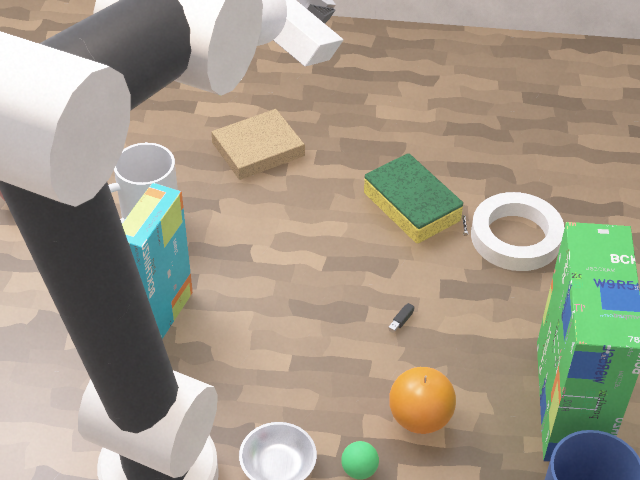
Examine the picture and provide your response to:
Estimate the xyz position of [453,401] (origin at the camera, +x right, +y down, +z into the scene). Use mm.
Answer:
(144, 174, 1242)

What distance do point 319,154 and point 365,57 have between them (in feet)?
0.730

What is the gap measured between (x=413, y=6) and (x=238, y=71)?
2.845 feet

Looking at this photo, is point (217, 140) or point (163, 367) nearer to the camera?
point (163, 367)

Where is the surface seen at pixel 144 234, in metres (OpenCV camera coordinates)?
(-0.187, -0.006, 1.231)

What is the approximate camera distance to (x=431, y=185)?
4.878 feet

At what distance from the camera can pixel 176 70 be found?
0.876 m

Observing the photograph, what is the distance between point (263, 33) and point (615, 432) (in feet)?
1.806

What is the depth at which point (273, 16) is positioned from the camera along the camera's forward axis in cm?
102.6

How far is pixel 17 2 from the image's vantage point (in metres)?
1.802

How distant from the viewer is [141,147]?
1.427 metres

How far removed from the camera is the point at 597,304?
3.703 feet

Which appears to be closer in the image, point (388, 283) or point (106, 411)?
point (106, 411)

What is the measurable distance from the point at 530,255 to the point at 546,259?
1.01 inches

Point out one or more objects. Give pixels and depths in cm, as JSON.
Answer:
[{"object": "box", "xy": [589, 334], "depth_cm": 110.3}]

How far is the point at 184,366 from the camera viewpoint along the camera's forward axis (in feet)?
4.360

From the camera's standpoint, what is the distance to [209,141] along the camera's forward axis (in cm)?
158.9

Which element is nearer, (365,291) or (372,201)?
(365,291)
